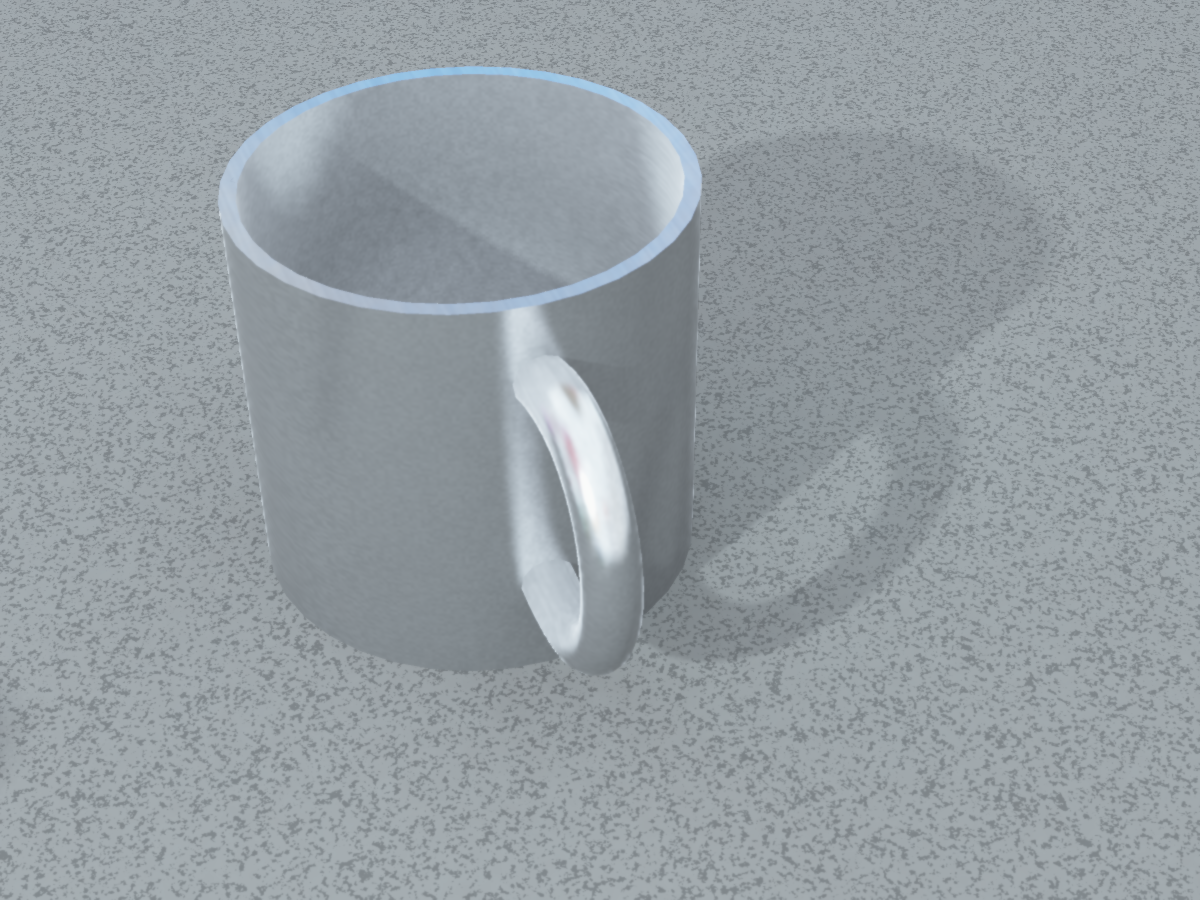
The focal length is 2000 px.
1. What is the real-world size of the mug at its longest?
The object referred to as the mug is roughly 4.5 in long.
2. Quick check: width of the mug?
The estimated width of the mug is 3.2 in.
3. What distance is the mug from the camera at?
The range from the camera to the mug is 12.8 in.
